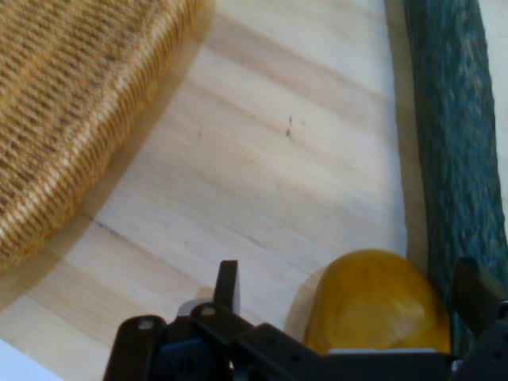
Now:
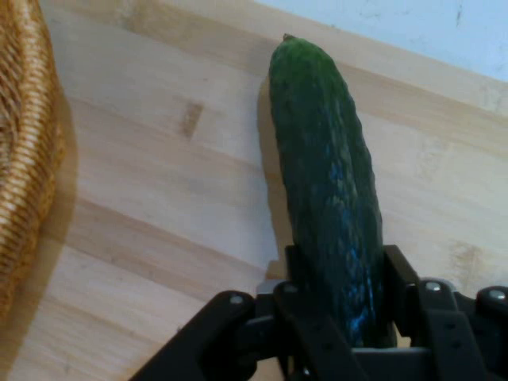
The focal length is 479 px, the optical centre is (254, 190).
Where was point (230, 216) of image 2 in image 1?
[338, 44]
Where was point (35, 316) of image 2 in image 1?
[177, 92]
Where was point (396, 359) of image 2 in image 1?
on the gripper
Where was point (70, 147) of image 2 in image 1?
out of view
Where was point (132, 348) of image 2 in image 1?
[253, 125]
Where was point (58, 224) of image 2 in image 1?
[199, 31]
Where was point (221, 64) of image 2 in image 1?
out of view
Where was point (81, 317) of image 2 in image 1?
[214, 98]
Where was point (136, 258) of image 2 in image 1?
[259, 63]
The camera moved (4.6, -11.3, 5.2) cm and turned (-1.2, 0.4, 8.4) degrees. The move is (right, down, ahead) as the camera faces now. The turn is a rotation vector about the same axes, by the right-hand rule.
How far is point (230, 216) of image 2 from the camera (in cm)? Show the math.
Same point in image 1: (338, 44)
Lens distortion: small
Without the rotation = (338, 44) rotated by (1.2, -0.4, -8.4) degrees = (312, 23)
Disparity in y = 23 - 216 = -193 px
Pixels from centre = 23 - 190 = -167 px
Depth = (focal length · move down - pixels from centre · move ahead) / disparity = (479 · (-11.3) - (-167) · 5.2) / (-193) = (-5412.7 - (-868.4)) / (-193) = -4544.3 / (-193) = 23.5 cm
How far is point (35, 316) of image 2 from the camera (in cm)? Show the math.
Same point in image 1: (177, 92)
Lens distortion: small
Without the rotation = (177, 92) rotated by (1.2, -0.4, -8.4) degrees = (159, 94)
Disparity in y = 94 - 316 = -222 px
Pixels from centre = 94 - 190 = -96 px
Depth = (focal length · move down - pixels from centre · move ahead) / disparity = (479 · (-11.3) - (-96) · 5.2) / (-222) = (-5412.7 - (-499.2)) / (-222) = -4913.5 / (-222) = 22.1 cm
